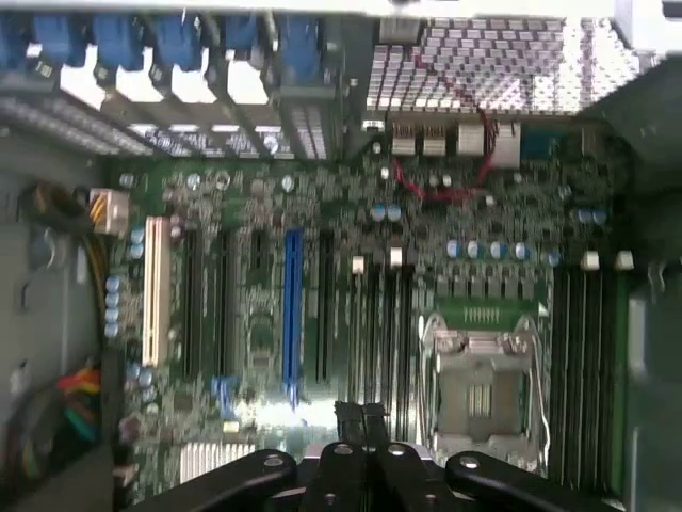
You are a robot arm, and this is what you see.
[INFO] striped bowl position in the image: not found
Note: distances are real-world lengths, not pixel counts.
[INFO] point-to-point distance the spot at [81, 17]–the spot at [285, 129]: 85 millimeters
[INFO] depth of the spot at [288, 198]: 259 millimeters
